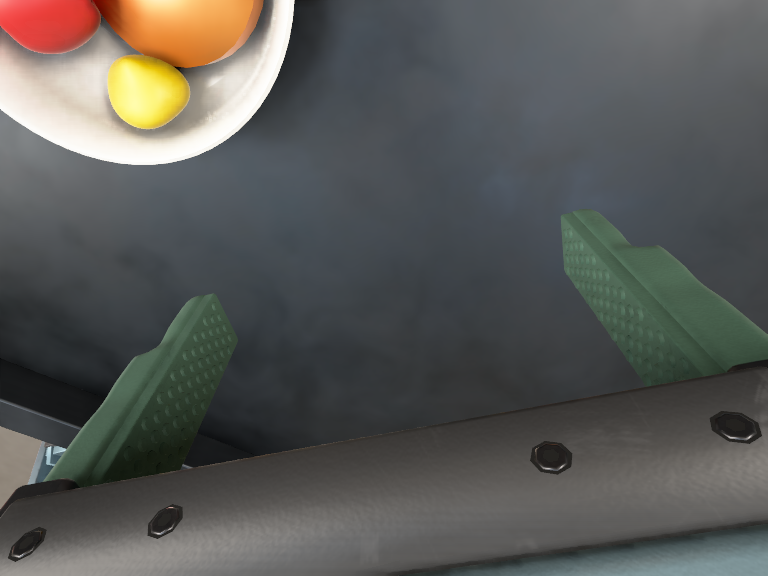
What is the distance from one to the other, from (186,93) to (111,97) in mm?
37

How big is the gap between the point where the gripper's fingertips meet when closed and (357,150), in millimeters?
161

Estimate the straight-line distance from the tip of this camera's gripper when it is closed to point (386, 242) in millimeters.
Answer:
170

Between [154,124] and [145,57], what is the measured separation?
3.3 centimetres

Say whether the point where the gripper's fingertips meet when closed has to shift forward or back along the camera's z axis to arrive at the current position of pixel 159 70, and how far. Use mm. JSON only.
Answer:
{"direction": "forward", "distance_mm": 79}

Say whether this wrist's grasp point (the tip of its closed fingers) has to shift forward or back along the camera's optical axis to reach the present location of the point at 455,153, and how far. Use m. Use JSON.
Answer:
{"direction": "forward", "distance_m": 0.138}

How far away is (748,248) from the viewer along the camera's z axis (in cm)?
32.3

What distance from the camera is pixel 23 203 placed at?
306 millimetres

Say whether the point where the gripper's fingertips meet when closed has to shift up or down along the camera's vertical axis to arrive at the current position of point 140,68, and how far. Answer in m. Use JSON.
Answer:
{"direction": "up", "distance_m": 0.103}

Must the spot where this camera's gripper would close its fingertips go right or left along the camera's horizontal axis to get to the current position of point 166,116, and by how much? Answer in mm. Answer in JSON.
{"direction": "left", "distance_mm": 110}

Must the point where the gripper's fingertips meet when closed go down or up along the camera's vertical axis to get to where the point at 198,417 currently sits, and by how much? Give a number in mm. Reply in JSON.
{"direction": "down", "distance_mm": 38}

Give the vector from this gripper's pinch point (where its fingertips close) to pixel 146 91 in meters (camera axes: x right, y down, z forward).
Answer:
(-0.116, -0.093, 0.076)

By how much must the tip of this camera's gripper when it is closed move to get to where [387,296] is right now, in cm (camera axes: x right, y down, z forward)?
(0.1, 0.8, 18.9)

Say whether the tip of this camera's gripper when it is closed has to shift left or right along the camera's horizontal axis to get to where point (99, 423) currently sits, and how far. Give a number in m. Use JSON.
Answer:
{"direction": "left", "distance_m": 0.065}

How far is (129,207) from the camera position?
1.010 ft

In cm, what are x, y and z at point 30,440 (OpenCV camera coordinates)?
(-128.6, 55.5, 172.1)

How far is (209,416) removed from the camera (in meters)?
0.401

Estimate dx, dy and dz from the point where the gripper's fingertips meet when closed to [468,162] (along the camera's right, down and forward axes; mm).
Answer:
(51, -76, 141)

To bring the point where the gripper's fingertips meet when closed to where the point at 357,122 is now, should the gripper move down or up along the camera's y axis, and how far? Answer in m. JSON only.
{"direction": "up", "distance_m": 0.096}
